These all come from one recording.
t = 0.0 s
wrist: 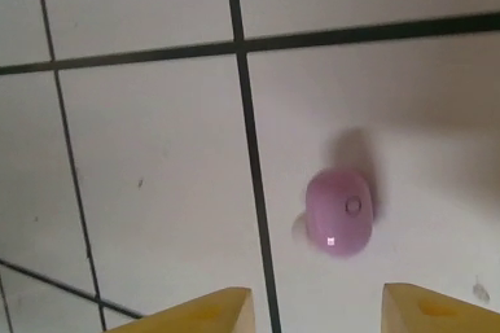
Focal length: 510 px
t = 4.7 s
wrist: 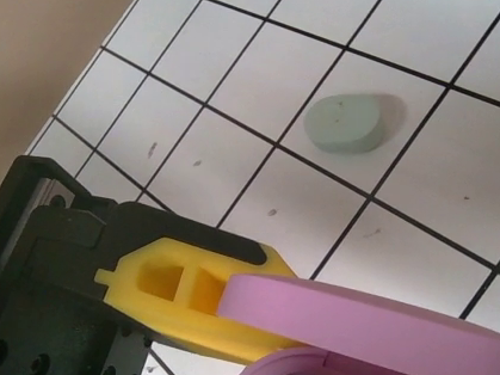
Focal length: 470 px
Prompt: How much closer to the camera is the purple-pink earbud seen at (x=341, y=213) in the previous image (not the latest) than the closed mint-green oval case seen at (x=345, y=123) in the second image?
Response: 22.6 cm

